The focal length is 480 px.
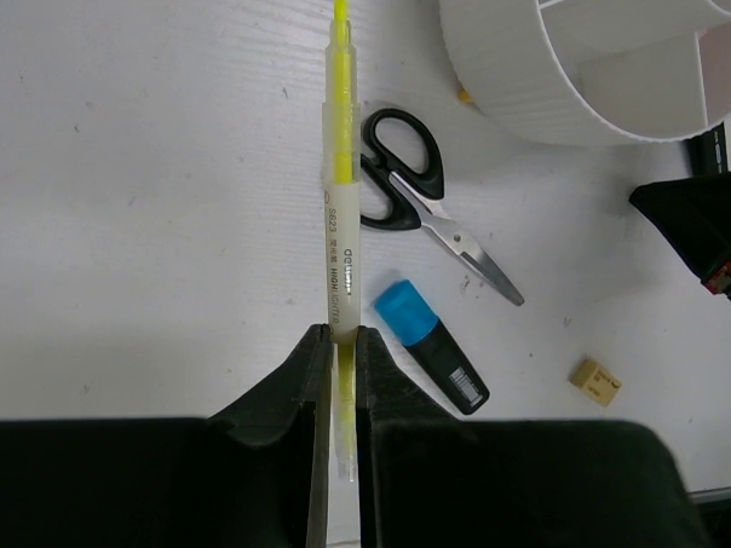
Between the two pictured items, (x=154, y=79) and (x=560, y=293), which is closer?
(x=154, y=79)

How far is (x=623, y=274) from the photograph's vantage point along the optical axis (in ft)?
1.115

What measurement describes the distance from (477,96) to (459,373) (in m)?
0.162

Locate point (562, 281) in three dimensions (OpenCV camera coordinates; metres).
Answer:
(0.135, 0.005, 0.324)

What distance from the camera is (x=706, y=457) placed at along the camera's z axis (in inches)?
16.45

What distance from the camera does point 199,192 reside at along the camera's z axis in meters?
0.238

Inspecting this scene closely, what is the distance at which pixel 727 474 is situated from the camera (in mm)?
436

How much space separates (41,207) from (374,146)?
0.163m

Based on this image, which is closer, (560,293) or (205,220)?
(205,220)

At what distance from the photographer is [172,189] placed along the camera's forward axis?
0.234 metres

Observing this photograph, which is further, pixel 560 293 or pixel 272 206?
pixel 560 293

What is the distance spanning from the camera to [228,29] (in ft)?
0.743

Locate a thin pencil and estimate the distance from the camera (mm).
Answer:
(338,229), 137 mm

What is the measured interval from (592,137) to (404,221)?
103 millimetres

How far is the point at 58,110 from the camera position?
0.212m

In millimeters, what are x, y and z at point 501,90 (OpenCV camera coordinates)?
(63, -85, 220)

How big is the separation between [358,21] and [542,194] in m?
0.153

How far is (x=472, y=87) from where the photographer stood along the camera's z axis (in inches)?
9.49
